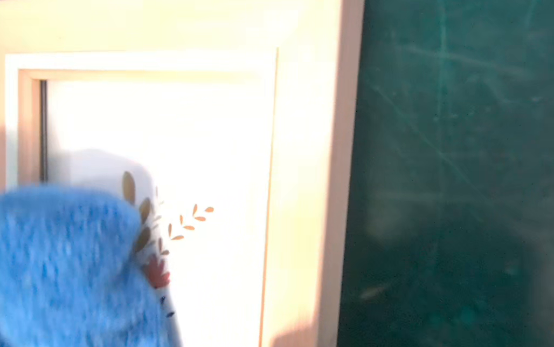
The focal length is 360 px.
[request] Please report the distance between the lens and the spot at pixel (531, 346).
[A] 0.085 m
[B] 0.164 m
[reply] A
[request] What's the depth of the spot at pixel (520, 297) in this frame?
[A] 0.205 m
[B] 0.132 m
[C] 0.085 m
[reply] C
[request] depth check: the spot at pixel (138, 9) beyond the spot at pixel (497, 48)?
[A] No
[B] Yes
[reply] B
